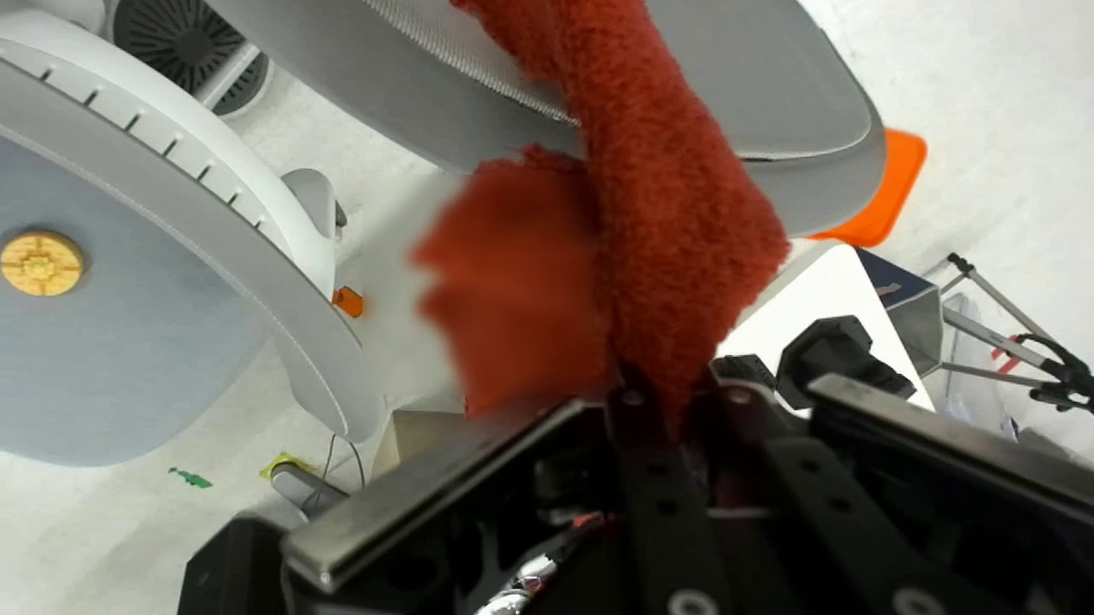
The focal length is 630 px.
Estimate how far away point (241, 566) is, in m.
1.337
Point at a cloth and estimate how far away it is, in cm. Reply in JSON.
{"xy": [658, 196], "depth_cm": 14.6}
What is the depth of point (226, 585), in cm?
128.9
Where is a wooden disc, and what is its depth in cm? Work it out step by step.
Position in the image: (40, 263)
Endpoints: (42, 231), (42, 295)
Apparent span = 295 − 231 = 64 px
True span ≈ 7.3 cm
Depth = focal length × true span ÷ apparent span = 630 × 7.3 ÷ 64 = 71.9 cm
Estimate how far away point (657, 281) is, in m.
0.144
